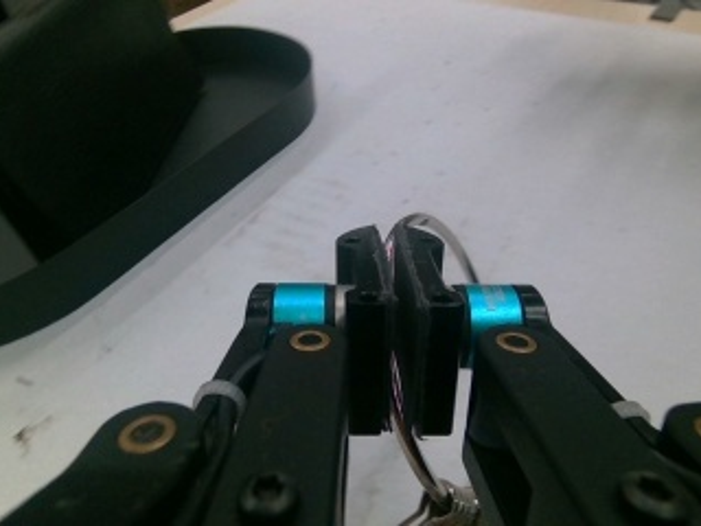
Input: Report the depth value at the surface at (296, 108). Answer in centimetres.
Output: 28.9 cm
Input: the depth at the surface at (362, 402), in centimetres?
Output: 8.7 cm
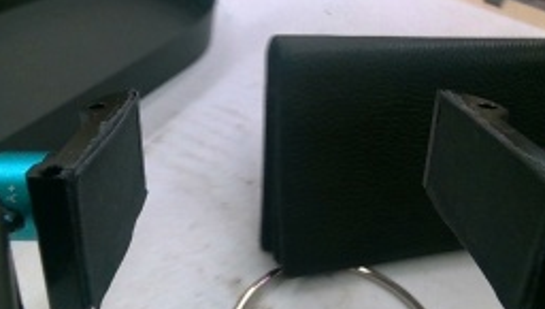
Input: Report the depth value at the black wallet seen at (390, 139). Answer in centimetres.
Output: 19.3 cm
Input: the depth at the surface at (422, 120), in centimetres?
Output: 19.6 cm
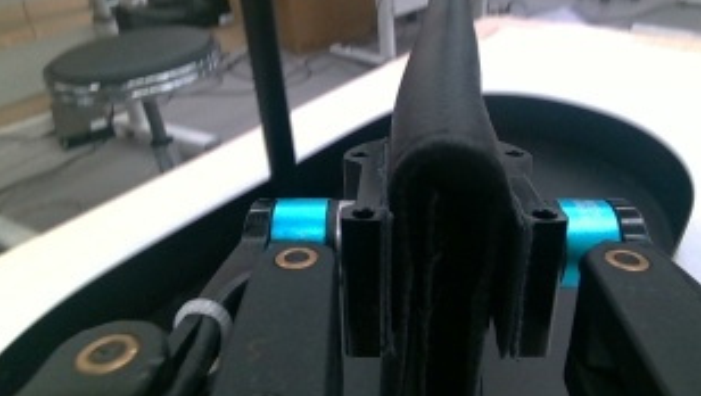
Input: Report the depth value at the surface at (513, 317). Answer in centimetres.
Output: 8.2 cm
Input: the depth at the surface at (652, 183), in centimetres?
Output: 22.5 cm
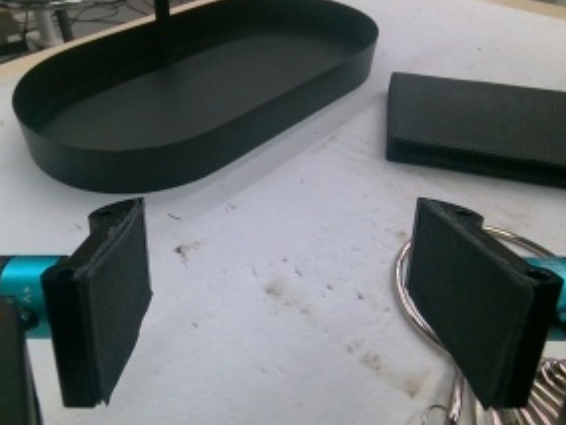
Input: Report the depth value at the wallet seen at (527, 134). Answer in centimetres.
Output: 27.7 cm
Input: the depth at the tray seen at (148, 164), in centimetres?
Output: 22.9 cm
